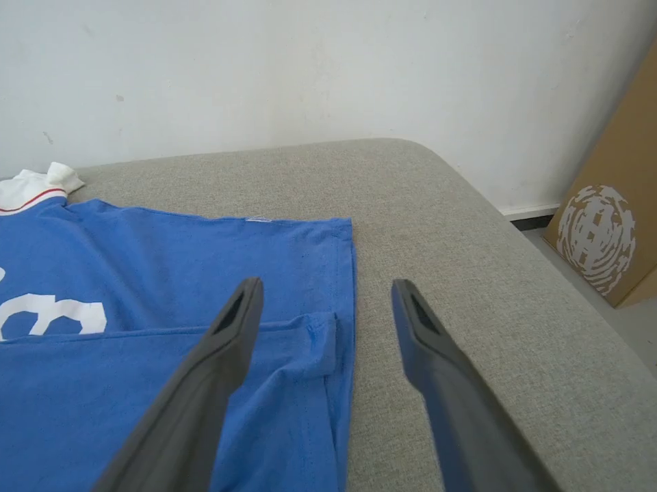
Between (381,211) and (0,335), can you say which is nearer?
(0,335)

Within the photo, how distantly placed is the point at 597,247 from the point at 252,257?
779 mm

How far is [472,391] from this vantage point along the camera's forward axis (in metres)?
0.068

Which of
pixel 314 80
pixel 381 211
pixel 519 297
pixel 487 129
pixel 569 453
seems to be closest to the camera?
pixel 569 453

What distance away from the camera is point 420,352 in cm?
8.1

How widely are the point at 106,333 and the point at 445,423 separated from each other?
0.764 feet

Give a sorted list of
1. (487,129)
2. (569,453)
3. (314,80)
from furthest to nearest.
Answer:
(487,129) > (314,80) > (569,453)

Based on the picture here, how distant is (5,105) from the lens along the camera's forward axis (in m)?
0.465

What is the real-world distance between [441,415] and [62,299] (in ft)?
0.928

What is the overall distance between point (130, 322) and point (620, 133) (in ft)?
2.783

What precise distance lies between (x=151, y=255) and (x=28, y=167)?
43.6 cm

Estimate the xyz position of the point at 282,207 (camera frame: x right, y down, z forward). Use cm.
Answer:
(-4.7, -4.0, 34.5)

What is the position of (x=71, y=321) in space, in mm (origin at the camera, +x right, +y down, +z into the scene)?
(-181, 53, 233)

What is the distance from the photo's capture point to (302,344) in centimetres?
22.9

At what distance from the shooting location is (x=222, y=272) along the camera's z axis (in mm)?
271

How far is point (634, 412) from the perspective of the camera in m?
0.223

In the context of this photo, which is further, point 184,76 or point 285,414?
point 184,76

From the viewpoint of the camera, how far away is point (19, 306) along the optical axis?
24.0 centimetres

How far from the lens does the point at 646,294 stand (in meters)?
0.686

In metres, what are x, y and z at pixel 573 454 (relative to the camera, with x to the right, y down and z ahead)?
(0.152, 0.130, 0.203)

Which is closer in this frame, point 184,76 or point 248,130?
point 184,76

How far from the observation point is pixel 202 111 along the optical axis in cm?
53.0

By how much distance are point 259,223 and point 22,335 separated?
190mm
